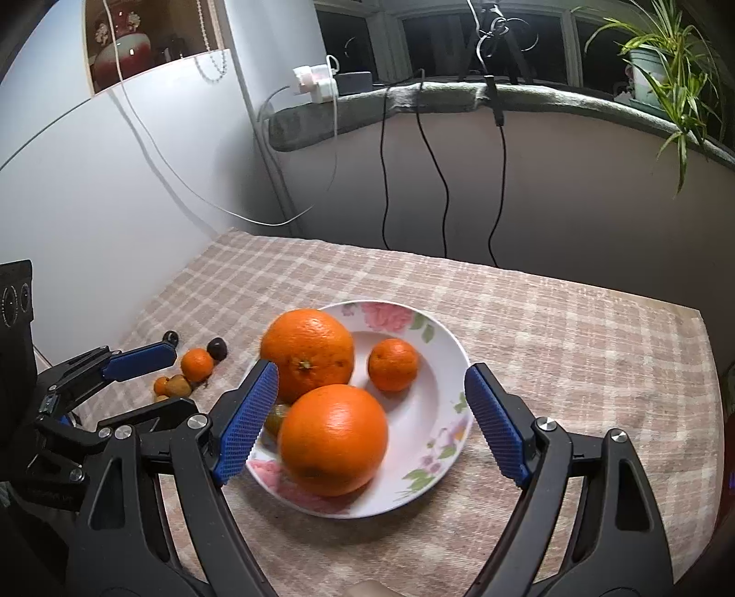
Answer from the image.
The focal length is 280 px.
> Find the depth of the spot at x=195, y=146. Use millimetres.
413 mm.
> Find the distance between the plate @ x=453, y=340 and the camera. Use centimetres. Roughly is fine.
20 cm.
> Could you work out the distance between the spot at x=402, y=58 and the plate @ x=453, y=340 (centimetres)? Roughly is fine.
118 cm.
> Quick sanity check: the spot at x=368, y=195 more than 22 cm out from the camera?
Yes.
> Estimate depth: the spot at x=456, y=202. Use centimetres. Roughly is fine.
40 cm.
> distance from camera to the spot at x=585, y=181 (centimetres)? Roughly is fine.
27 cm.
